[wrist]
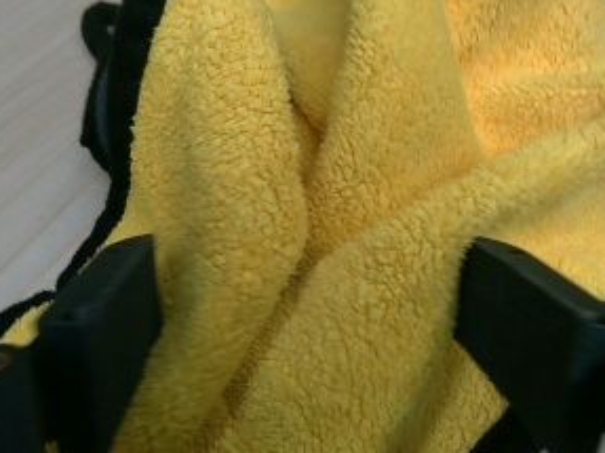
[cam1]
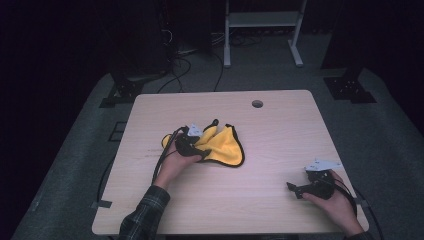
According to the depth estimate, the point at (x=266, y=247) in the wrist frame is 3.4 in from the camera.
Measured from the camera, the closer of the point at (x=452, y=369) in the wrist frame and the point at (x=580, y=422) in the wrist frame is the point at (x=580, y=422) in the wrist frame.
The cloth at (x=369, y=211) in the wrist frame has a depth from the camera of 3.8 in.
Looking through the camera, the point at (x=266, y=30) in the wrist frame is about 3.7 in away.
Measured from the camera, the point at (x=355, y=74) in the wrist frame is 3.7 in away.
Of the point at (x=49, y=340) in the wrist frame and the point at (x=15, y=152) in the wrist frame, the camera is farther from the point at (x=15, y=152) in the wrist frame.
